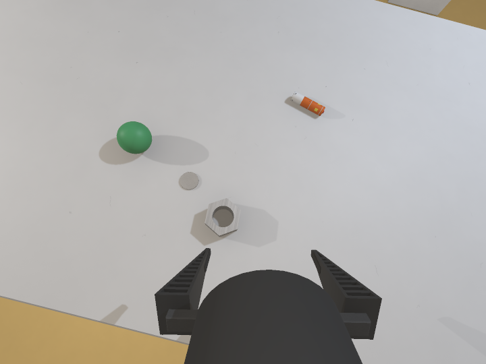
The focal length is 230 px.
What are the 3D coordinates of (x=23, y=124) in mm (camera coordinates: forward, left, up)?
(300, 286, 76)

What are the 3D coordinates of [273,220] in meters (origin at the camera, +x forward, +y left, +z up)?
(0.289, -0.038, -0.049)

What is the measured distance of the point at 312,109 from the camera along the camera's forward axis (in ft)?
1.10

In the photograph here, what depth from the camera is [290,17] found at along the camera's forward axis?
40.2 centimetres

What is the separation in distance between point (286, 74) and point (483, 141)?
0.32 metres

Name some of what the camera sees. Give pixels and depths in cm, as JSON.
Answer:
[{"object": "coin", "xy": [189, 180], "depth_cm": 29.4}, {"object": "nut", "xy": [220, 206], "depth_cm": 27.1}, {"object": "battery", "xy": [308, 103], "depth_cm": 33.4}, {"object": "ball", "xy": [134, 138], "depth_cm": 26.8}]

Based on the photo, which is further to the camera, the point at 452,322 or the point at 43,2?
the point at 43,2

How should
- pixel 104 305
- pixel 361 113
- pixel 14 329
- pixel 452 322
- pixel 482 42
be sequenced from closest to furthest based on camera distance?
pixel 104 305 → pixel 452 322 → pixel 361 113 → pixel 482 42 → pixel 14 329

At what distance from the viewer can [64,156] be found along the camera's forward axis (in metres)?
0.29

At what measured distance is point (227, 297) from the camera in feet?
0.31

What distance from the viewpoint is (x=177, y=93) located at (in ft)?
1.10

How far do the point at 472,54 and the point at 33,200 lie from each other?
0.72m

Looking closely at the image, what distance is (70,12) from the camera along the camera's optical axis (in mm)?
363

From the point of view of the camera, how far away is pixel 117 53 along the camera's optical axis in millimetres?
346

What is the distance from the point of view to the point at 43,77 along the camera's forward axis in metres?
0.32

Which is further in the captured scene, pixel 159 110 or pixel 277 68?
pixel 277 68

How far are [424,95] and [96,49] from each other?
519 millimetres

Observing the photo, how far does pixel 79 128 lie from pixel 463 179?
540 millimetres
